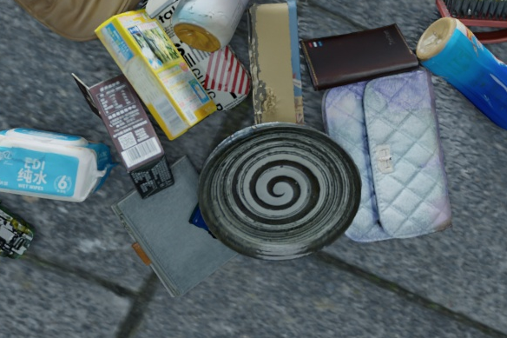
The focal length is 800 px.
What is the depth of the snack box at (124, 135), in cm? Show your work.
Endpoints: (73, 73), (144, 198)
True size ≈ 15.5 cm
Size in pixels = √((144 − 73)² + (198 − 73)²) = 144 px
Depth = focal length × true size ÷ size in pixels = 800 × 15.5 ÷ 144 = 86.1 cm
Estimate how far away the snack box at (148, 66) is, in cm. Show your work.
Endpoints: (117, 15), (194, 125)
True size ≈ 14.5 cm
Size in pixels = √((194 − 117)² + (125 − 15)²) = 134 px
Depth = focal length × true size ÷ size in pixels = 800 × 14.5 ÷ 134 = 86.6 cm
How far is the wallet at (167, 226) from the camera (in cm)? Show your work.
Endpoints: (133, 191), (198, 284)
True size ≈ 13.0 cm
Size in pixels = √((198 − 133)² + (284 − 191)²) = 113 px
Depth = focal length × true size ÷ size in pixels = 800 × 13.0 ÷ 113 = 92.0 cm
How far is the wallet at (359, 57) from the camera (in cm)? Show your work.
Endpoints: (306, 66), (407, 44)
True size ≈ 12.0 cm
Size in pixels = √((407 − 306)² + (66 − 44)²) = 103 px
Depth = focal length × true size ÷ size in pixels = 800 × 12.0 ÷ 103 = 93.2 cm
